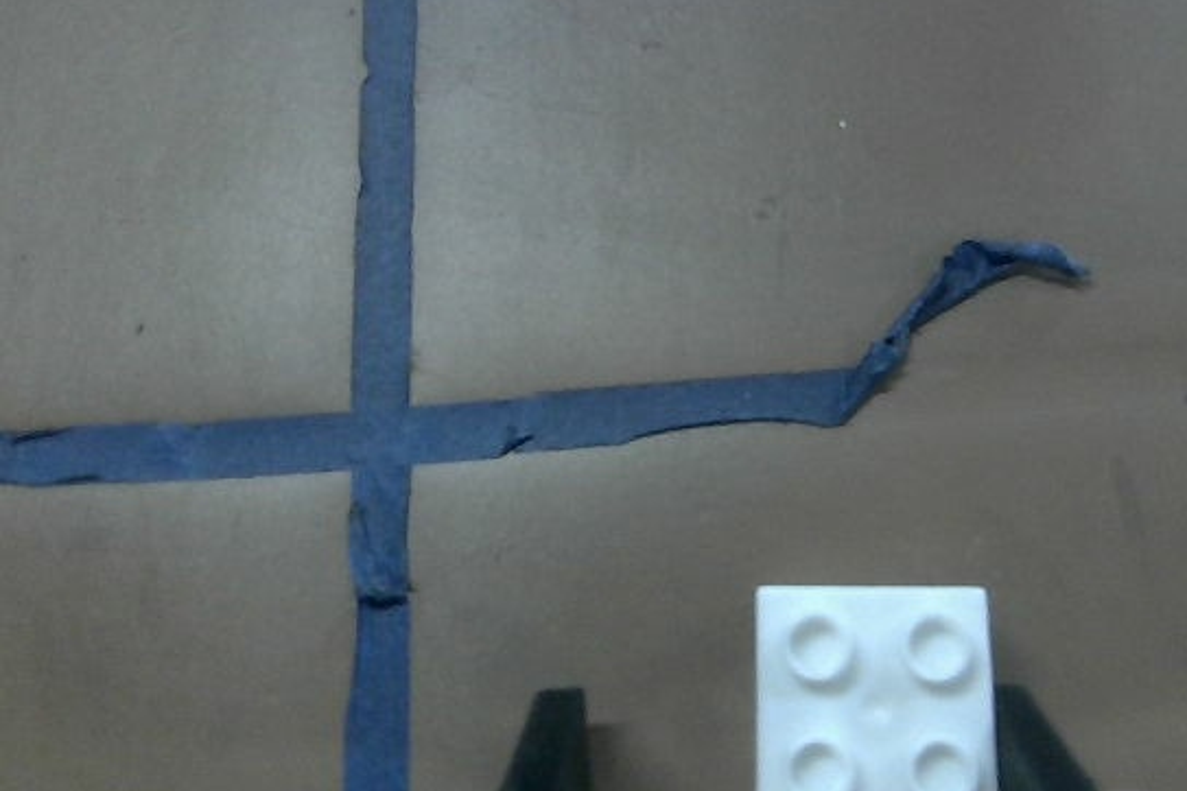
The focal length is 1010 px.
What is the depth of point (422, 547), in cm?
16.4
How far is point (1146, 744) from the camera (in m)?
0.152
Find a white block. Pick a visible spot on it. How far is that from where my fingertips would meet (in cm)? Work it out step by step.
Where the fingertips would meet: at (781, 746), depth ≈ 16.0 cm
White block: at (877, 700), depth ≈ 13.9 cm
Ahead = object depth - fingertip depth = 13.9 - 16.0 = -2.1 cm
Right of the fingertips ≈ 1.2 cm
Down from the fingertips ≈ -1.4 cm
Distance = √(ahead² + right² + down²) = √((-2.1)² + 1.2² + (-1.4)²) = 2.8 cm
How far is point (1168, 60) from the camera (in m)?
0.184
